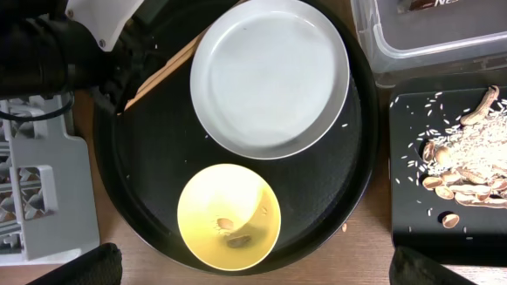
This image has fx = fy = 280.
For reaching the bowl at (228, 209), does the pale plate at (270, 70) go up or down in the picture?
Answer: down
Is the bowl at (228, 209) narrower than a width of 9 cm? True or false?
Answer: false
